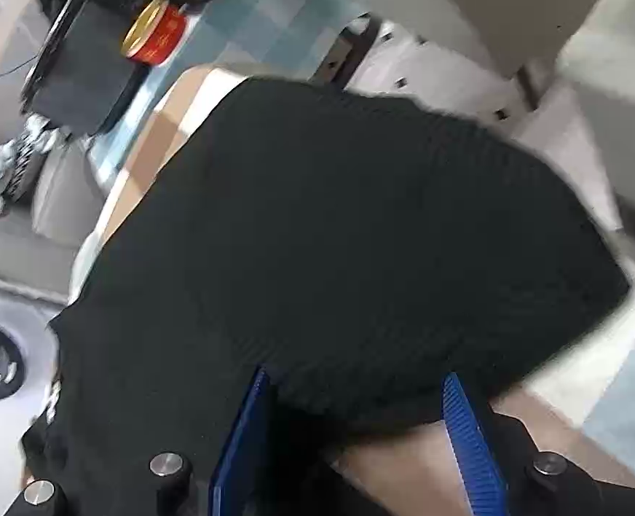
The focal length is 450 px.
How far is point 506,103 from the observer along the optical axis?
26.42 inches

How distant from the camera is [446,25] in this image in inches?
20.12

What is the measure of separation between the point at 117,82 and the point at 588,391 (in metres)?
0.916

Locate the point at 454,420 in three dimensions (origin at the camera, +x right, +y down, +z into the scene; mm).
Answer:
(34, 41, 105)

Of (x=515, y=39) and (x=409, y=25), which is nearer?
(x=515, y=39)

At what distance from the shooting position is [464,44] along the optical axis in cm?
53.2

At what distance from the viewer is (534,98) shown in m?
0.614

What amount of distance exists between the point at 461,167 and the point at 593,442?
103 millimetres

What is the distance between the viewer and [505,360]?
4.80 inches

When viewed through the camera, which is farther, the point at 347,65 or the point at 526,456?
the point at 347,65

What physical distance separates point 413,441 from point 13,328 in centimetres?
218.6

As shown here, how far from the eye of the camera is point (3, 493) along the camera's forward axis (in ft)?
7.018

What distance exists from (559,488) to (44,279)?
69.62 inches

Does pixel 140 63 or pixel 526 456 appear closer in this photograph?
pixel 526 456

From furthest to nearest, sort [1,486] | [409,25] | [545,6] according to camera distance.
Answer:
1. [1,486]
2. [409,25]
3. [545,6]

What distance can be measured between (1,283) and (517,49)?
1738 mm

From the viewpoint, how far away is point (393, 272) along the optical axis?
0.505 ft

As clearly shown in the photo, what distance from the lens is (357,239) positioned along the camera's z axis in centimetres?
16.9

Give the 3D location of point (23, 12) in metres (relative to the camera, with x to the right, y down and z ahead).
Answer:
(-1.530, -1.249, 1.677)

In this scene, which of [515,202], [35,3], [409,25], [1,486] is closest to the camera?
[515,202]

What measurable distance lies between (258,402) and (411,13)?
62.7 cm

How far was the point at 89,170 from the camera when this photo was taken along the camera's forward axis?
1362 millimetres

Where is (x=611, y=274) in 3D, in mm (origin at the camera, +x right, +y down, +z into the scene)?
(85, 4, 110)
